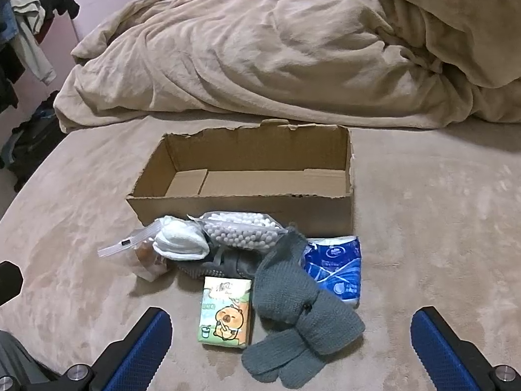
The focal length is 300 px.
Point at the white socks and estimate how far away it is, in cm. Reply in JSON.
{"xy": [180, 239], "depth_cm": 26.1}
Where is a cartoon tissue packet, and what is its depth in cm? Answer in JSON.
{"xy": [227, 313], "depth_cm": 25.9}
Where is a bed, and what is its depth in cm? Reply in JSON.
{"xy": [493, 244], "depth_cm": 29.6}
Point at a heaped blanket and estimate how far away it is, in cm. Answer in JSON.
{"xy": [320, 47], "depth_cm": 39.4}
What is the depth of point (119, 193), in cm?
42.4
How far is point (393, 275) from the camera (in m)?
0.291
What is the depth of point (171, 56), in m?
0.488
